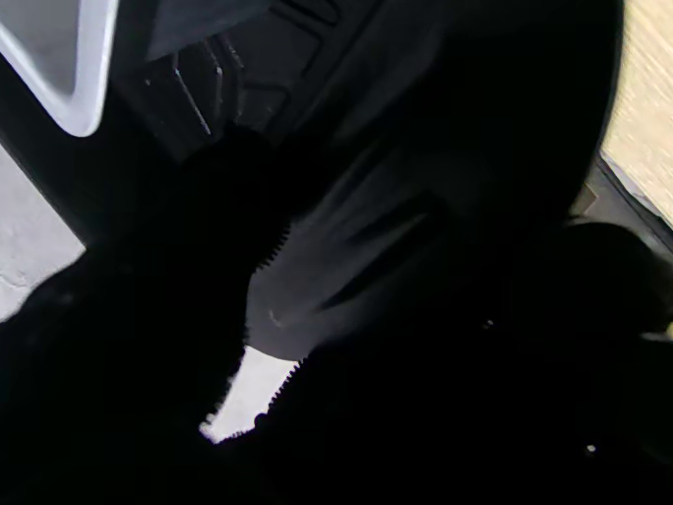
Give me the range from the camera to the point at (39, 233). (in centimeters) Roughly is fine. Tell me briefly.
The distance from the camera to the point at (39, 233) is 23cm.
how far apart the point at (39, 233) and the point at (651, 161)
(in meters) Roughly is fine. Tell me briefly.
The point at (651, 161) lies at a distance from the point at (39, 233) of about 0.33m.
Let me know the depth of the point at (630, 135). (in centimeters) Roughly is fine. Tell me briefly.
Relative to the camera, the point at (630, 135) sits at a depth of 32cm.
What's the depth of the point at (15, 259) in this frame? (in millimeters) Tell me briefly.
From where the picture was taken, the point at (15, 259) is about 218mm away.
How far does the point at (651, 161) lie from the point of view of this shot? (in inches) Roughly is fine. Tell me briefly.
The distance between the lens and the point at (651, 161) is 13in.
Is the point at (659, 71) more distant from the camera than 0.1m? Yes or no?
Yes.
